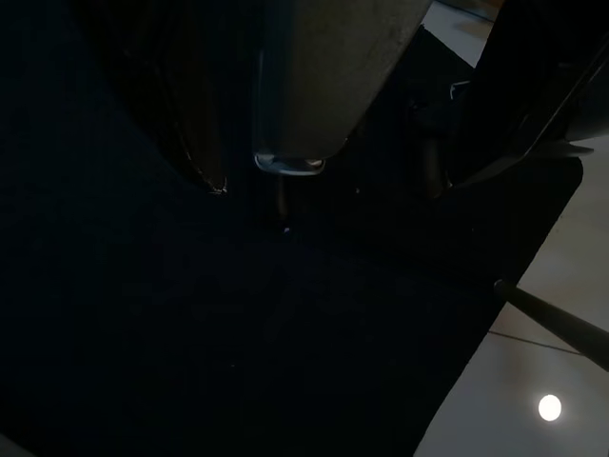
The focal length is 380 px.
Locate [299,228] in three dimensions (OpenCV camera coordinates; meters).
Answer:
(-0.004, -0.005, 0.624)

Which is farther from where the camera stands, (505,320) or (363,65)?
(505,320)

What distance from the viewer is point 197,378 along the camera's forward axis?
0.58 metres

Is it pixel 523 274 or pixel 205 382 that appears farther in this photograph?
pixel 523 274

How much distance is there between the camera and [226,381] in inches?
23.11

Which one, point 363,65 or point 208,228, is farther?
point 208,228

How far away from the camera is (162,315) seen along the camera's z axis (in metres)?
0.57

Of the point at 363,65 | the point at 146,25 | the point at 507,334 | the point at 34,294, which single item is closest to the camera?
the point at 146,25

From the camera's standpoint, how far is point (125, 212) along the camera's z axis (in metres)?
0.57

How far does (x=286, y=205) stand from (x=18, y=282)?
1.356ft

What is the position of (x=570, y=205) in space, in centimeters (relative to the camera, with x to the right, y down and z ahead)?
(53.7, -5.1, 73.5)

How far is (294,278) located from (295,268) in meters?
0.02

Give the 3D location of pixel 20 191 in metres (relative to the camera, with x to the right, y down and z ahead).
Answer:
(-0.417, -0.057, 0.552)

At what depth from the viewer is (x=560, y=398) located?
70.4 centimetres

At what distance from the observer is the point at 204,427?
1.883ft

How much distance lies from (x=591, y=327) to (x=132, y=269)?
2.100ft

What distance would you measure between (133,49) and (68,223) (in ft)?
1.94

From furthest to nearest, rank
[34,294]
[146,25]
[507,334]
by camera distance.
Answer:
[507,334]
[34,294]
[146,25]

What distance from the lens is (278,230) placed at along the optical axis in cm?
61.6

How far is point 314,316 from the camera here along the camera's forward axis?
2.039 ft

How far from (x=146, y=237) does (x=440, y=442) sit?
622 millimetres

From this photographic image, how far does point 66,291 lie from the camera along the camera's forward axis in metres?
0.55

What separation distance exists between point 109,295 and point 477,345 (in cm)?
63.5
